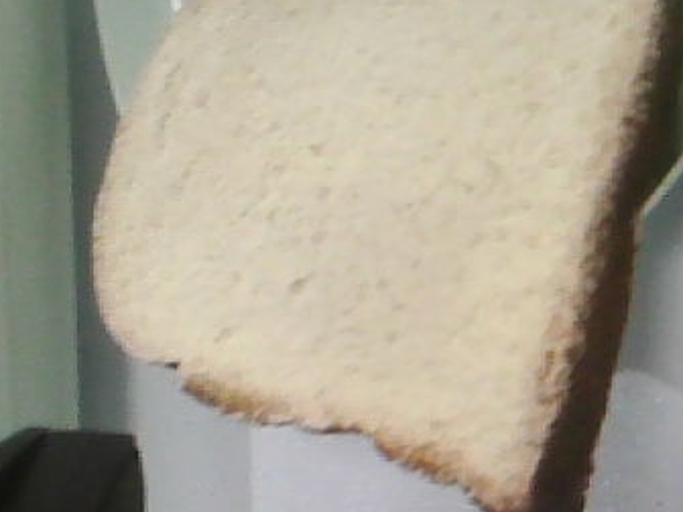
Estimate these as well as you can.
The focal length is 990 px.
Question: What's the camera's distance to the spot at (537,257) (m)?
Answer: Somewhere near 0.163 m.

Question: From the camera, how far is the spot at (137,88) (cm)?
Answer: Its depth is about 25.6 cm.

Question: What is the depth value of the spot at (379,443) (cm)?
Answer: Close to 17.6 cm.

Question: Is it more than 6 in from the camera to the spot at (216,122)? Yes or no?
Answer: Yes

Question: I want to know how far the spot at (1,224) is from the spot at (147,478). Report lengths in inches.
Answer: roughly 3.6 in

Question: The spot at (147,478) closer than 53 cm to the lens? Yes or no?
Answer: Yes

